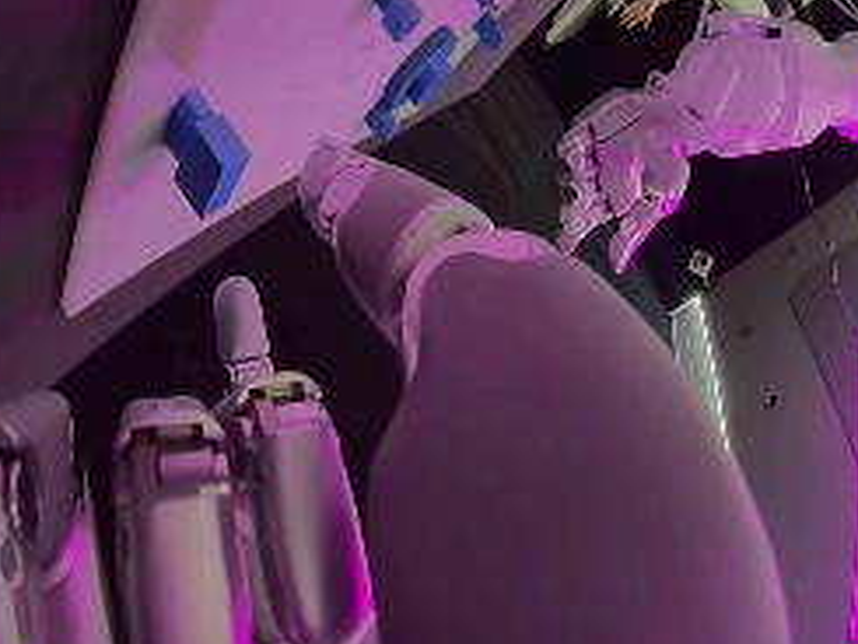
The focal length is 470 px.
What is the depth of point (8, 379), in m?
0.169
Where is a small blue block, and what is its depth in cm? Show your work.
Pixel: (208, 152)
Opposite edges: (175, 179), (230, 125)
Apparent span = √((230 − 175)² + (179 − 125)²) = 77 px
True span ≈ 2.2 cm
Distance = focal length × true span / apparent span = 470 × 2.2 / 77 = 13.4 cm
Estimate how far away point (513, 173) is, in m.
1.705
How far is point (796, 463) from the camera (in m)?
1.471
